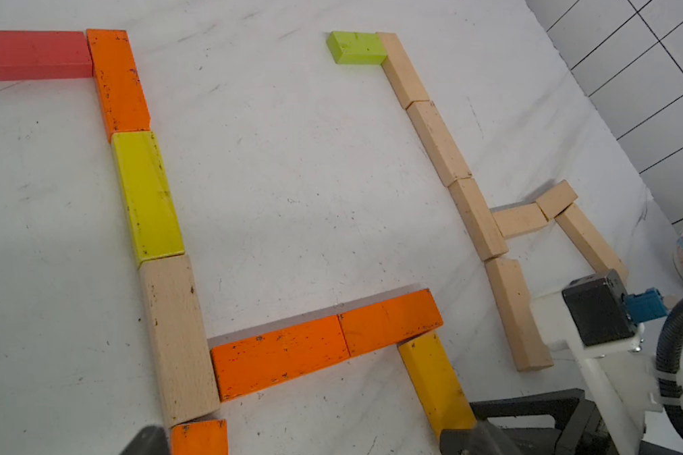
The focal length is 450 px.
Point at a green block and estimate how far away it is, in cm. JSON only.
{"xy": [356, 48], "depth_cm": 46.5}
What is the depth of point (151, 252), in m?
0.278
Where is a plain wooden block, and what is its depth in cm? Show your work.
Location: (181, 356)
Endpoints: (151, 344), (205, 334)
Size in pixels = √((205 - 151)² + (344 - 334)²) = 55 px
True size ≈ 3.1 cm
Distance from the camera = focal length · true size / size in pixels = 450 · 3.1 / 55 = 25.4 cm
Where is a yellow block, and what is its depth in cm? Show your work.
Location: (154, 221)
Endpoints: (134, 131), (160, 257)
Size in pixels = √((160 - 134)² + (257 - 131)²) = 129 px
True size ≈ 8.4 cm
Distance from the camera = focal length · true size / size in pixels = 450 · 8.4 / 129 = 29.3 cm
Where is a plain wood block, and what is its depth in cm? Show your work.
Location: (442, 150)
Endpoints: (417, 101), (457, 179)
Size in pixels = √((457 - 417)² + (179 - 101)²) = 88 px
True size ≈ 8.5 cm
Distance from the camera = focal length · true size / size in pixels = 450 · 8.5 / 88 = 43.5 cm
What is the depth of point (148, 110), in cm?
32.1
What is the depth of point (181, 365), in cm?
25.7
